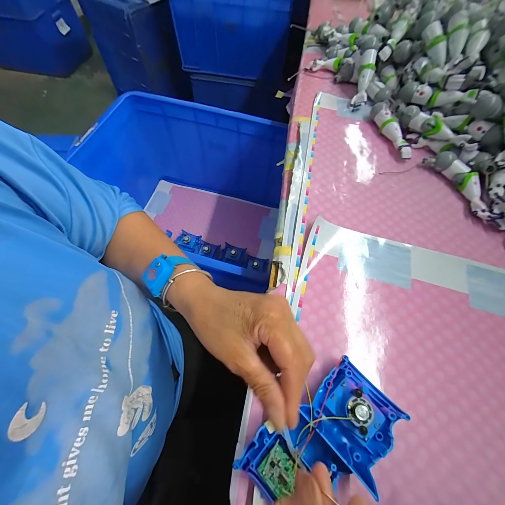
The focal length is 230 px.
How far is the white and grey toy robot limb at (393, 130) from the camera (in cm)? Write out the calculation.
Edges: (375, 104), (409, 159)
True size ≈ 13.3 cm
Apparent size = √((409 - 375)² + (159 - 104)²) = 65 px
Depth = focal length · true size / apparent size = 230 · 13.3 / 65 = 47.1 cm
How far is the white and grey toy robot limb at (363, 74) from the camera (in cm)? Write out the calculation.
Edges: (368, 49), (357, 106)
True size ≈ 13.2 cm
Apparent size = √((368 - 357)² + (106 - 49)²) = 58 px
Depth = focal length · true size / apparent size = 230 · 13.2 / 58 = 52.3 cm
